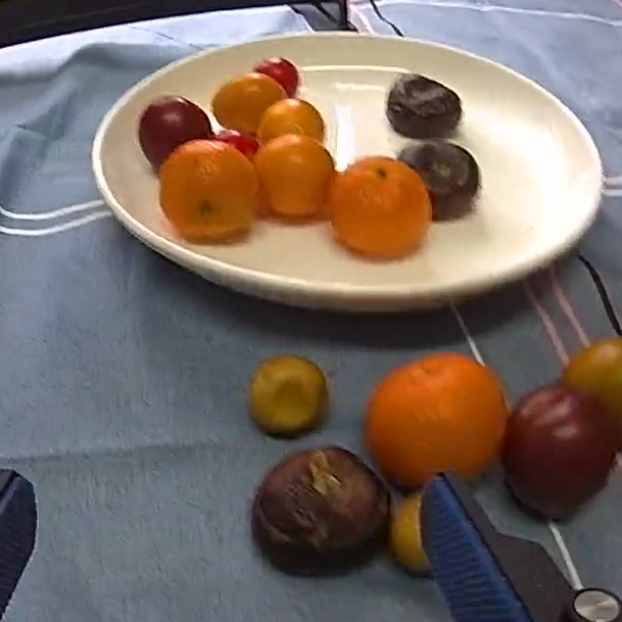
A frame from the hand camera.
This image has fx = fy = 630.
In the image, the dark brown wrinkled fruit at (323, 504) is, relative to the big orange at (436, 416), on the left.
the white plate at (532, 148) is the destination; in depth from the camera, the dark brown wrinkled fruit at (323, 504) goes farther
In distance from the camera, the white plate at (532, 148) compared with the big orange at (436, 416) is farther.
Compared with the white plate at (532, 148), the dark brown wrinkled fruit at (323, 504) sits to the left in the photo.
The white plate at (532, 148) is the target; the vertical direction the dark brown wrinkled fruit at (323, 504) needs to travel in the image is up.
The answer for where the big orange at (436, 416) is vertically in the image relative to the white plate at (532, 148) is down.
